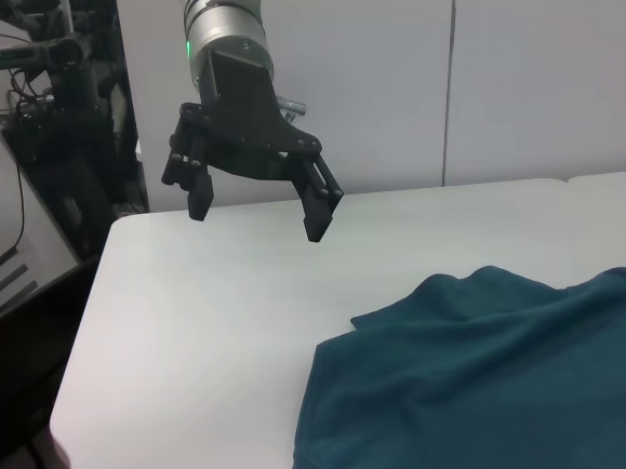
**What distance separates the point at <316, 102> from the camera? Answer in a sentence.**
The camera is 78.4 centimetres from the point at <316, 102>.

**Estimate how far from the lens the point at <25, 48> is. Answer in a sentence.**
I'd say 122.1 centimetres.

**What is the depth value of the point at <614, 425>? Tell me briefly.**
About 43.9 centimetres from the camera.

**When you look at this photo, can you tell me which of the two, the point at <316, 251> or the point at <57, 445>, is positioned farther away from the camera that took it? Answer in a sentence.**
The farther one is the point at <316, 251>.

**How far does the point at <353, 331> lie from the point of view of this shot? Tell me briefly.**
Roughly 55.0 centimetres from the viewpoint.

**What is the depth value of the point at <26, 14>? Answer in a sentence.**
I'd say 157.0 centimetres.

